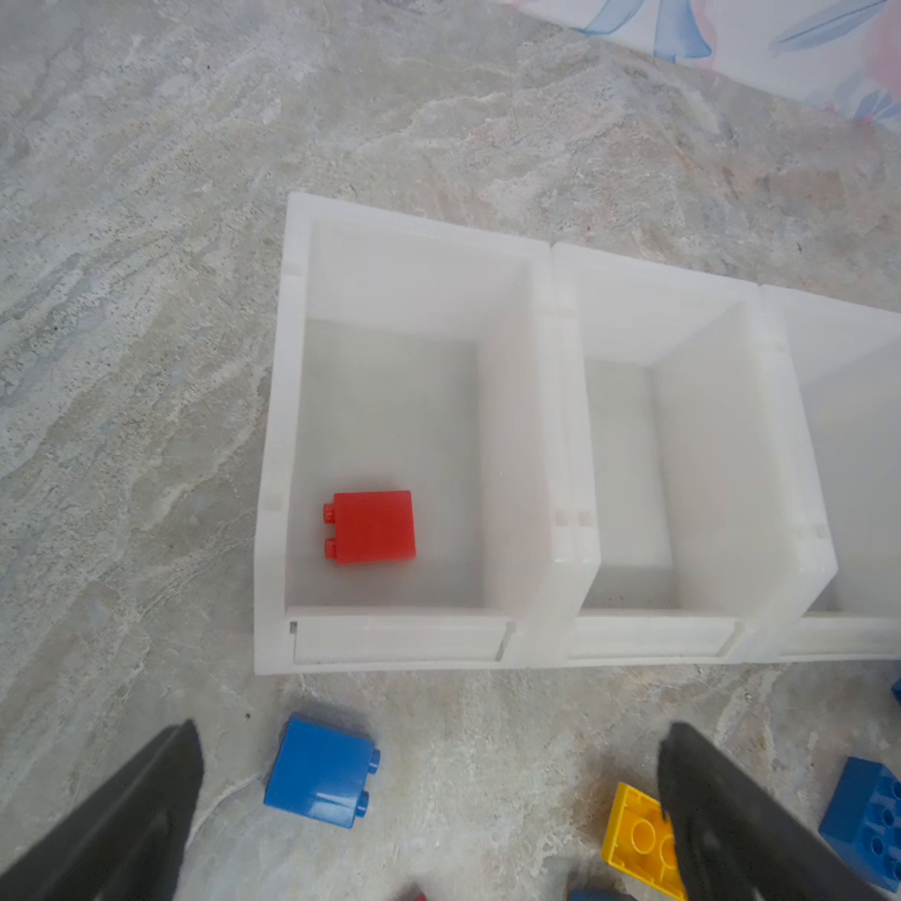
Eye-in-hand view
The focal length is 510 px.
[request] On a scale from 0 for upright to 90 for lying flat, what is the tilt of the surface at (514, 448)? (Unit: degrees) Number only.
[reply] 1
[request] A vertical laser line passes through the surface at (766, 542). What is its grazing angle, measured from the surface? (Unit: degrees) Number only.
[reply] 1
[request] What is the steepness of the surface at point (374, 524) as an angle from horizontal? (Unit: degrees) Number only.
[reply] 2
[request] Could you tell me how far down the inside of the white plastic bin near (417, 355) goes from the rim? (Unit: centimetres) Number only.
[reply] 8
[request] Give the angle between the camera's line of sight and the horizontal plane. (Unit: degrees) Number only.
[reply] 66
